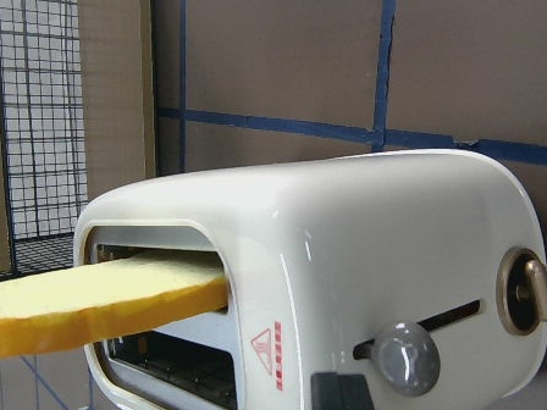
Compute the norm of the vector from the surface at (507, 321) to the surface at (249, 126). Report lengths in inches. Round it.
It's about 11 in.

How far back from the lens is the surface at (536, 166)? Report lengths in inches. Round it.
About 11 in from the camera.

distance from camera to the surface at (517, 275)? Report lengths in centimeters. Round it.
Estimated at 25 cm.

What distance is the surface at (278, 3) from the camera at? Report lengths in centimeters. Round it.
42 cm from the camera.

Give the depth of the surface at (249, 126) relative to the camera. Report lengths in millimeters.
It's roughly 468 mm from the lens.

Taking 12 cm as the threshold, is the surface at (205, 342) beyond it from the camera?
Yes

